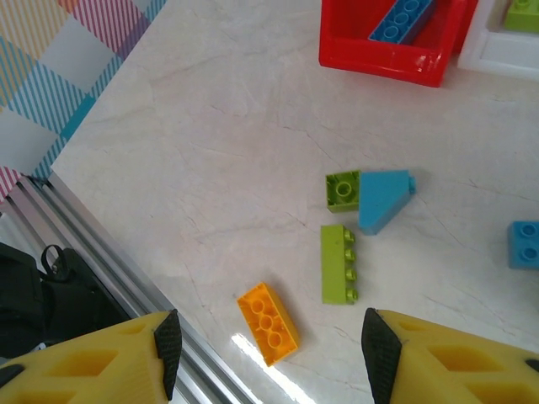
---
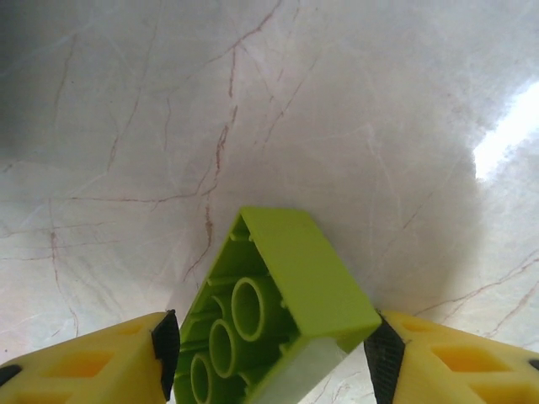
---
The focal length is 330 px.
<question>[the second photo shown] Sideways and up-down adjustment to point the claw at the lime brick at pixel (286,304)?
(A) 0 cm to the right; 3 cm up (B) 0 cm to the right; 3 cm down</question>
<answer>A</answer>
